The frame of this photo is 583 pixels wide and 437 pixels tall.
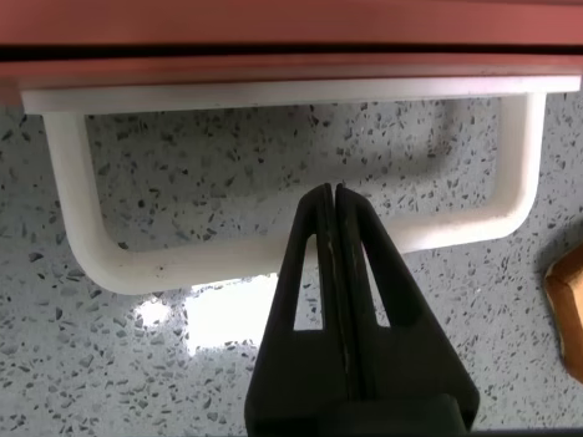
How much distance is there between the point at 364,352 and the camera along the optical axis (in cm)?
6.9

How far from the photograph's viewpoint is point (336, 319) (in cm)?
7.7

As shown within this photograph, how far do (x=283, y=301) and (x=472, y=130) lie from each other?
0.139 meters

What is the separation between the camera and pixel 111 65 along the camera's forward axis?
61 millimetres

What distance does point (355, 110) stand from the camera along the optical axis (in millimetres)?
161

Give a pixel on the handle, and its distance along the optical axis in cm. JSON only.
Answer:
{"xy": [183, 259], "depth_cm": 11.1}

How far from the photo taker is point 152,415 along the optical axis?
16.4 centimetres

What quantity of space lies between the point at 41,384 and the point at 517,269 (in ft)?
0.714

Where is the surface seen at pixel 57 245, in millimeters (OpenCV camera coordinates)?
(-81, 10, 141)

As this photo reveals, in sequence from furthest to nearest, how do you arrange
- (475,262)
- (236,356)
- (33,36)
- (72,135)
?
(475,262) → (236,356) → (72,135) → (33,36)

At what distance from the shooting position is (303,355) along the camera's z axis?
0.070m

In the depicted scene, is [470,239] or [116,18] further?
[470,239]

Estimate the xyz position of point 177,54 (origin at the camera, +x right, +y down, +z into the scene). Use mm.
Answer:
(-18, -27, 66)

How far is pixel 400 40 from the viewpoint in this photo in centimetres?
7.0

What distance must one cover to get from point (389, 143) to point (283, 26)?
11.3 centimetres

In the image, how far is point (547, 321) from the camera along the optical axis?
0.217 m

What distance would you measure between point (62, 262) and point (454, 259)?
16.5 centimetres

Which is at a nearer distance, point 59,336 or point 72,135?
point 72,135
